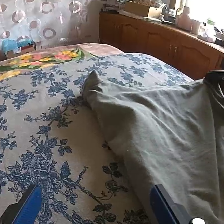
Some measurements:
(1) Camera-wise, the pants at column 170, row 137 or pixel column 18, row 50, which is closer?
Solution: pants at column 170, row 137
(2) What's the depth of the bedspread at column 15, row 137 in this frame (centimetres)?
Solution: 18.1
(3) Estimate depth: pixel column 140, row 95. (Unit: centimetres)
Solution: 23.1
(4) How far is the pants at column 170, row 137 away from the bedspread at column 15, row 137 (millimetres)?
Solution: 177
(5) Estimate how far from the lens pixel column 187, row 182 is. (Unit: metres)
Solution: 0.148
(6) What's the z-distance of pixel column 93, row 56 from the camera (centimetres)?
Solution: 115.9
